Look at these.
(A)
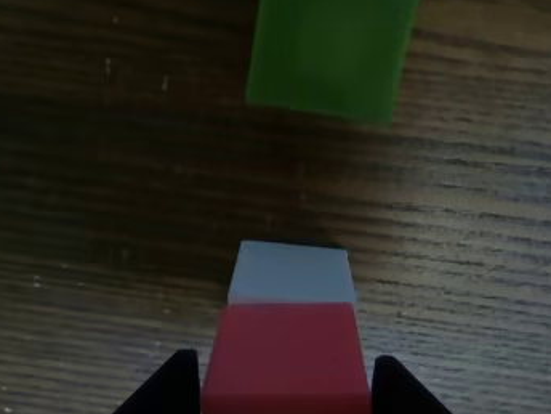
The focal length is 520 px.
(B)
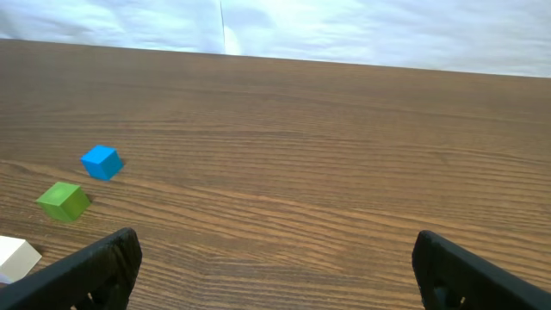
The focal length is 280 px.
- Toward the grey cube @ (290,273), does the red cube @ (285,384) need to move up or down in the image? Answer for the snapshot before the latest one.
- up
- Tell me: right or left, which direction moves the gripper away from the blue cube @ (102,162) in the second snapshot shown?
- right
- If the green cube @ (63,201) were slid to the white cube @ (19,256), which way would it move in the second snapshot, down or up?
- down
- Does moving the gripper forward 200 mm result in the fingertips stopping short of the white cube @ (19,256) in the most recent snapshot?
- no
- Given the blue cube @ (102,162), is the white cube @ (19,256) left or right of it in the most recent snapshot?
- left
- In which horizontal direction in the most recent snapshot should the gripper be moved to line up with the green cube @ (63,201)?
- left
